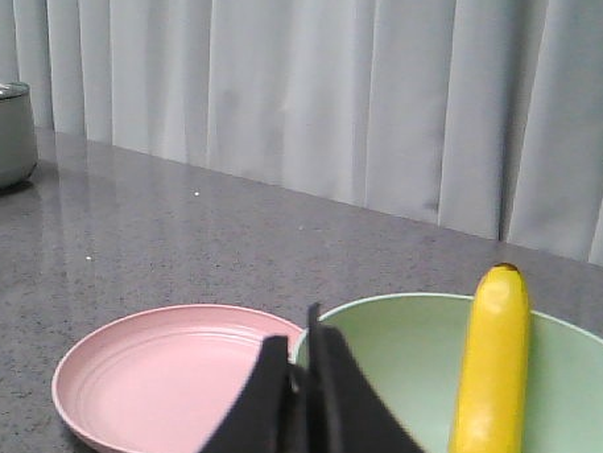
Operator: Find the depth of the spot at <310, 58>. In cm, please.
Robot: 96.0 cm.
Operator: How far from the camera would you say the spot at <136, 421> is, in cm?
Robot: 46.0 cm.
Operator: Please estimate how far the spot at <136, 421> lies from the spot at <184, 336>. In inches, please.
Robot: 4.3 in.
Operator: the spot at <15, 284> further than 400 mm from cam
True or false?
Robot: True.
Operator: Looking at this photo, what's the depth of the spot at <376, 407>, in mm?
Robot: 88 mm.
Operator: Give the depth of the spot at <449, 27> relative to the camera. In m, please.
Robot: 0.818 m.
